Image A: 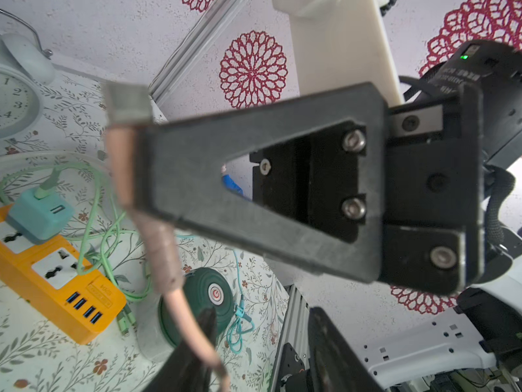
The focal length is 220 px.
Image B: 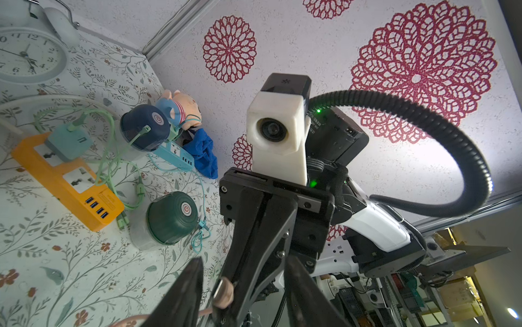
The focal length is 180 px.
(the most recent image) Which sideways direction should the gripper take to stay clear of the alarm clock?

right

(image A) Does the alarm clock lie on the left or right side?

left

